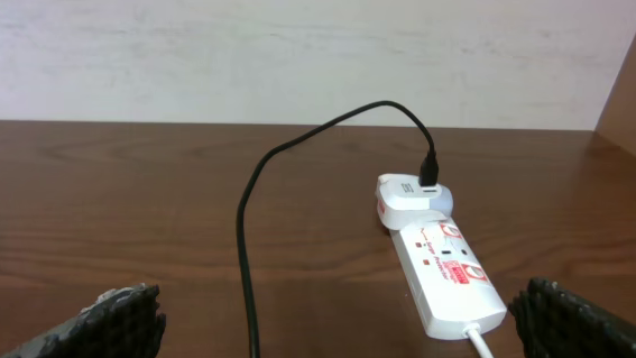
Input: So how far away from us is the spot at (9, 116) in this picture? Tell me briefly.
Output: 22.7 inches or so.
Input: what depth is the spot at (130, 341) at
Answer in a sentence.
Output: Its depth is about 3.3 inches.
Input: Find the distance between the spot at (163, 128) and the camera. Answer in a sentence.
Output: The depth is 23.3 inches.
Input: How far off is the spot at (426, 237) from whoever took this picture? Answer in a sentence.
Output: The spot at (426, 237) sits about 13.2 inches away.
